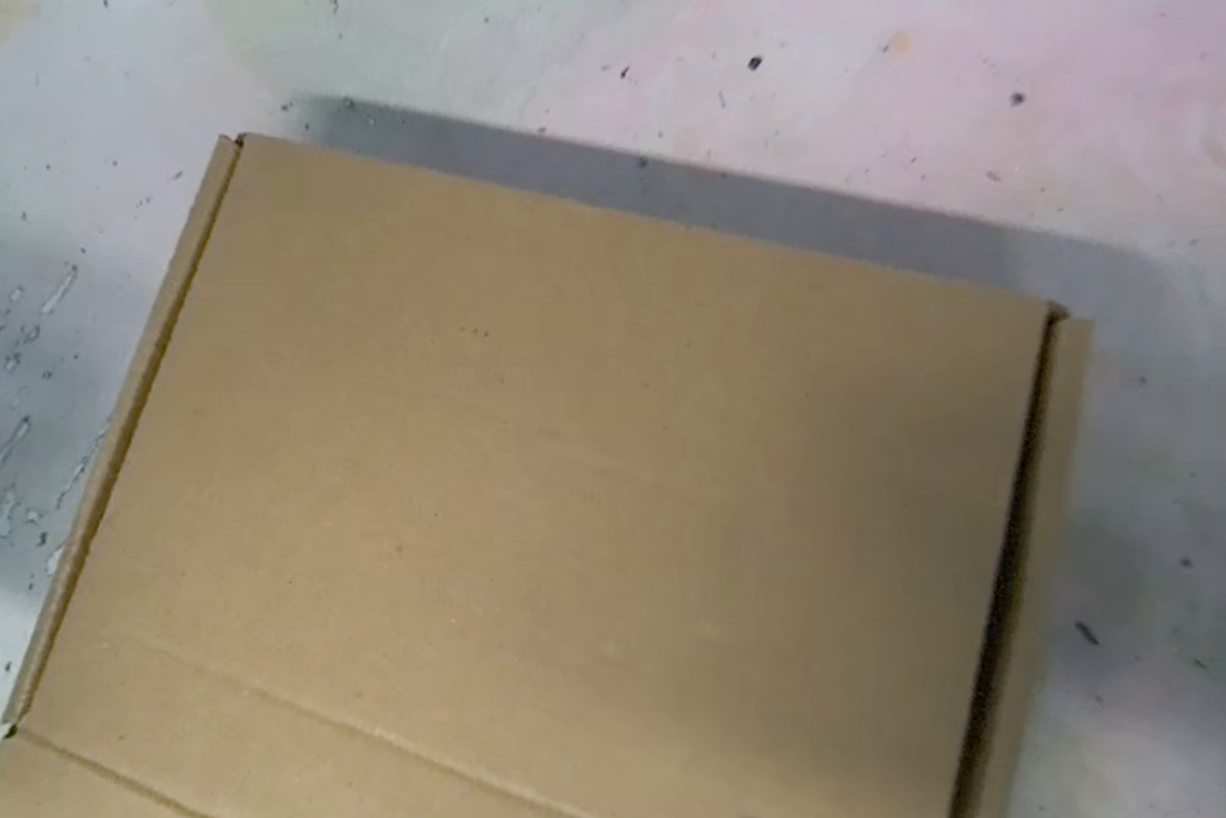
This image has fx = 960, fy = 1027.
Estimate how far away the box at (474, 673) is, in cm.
20.2
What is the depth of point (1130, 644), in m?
0.205
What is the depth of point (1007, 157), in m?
0.238
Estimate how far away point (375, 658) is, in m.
0.199
